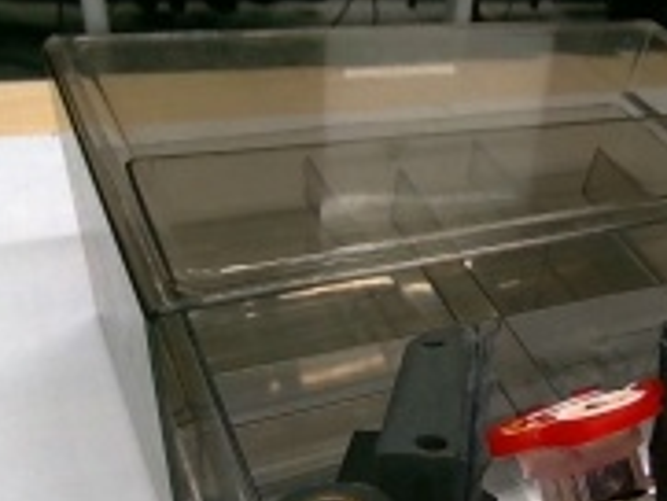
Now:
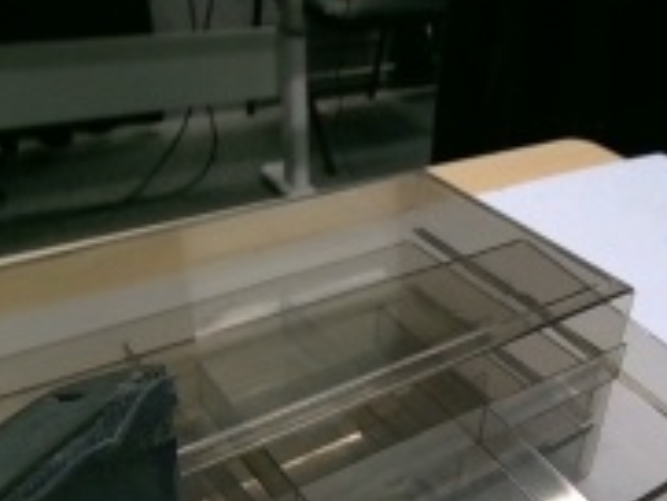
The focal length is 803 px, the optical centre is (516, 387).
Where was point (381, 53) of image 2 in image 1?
out of view
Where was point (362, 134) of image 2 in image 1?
hidden
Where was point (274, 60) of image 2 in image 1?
out of view
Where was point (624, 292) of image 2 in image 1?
out of view
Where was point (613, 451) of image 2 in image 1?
out of view
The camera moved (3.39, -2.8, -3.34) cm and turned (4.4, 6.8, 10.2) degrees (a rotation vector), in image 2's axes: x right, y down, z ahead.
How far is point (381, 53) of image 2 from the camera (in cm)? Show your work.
Same point in image 1: out of view, so can't triangulate
Depth ≈ 268.1 cm
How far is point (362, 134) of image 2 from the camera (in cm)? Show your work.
Same point in image 1: hidden, so can't triangulate
Depth ≈ 245.9 cm
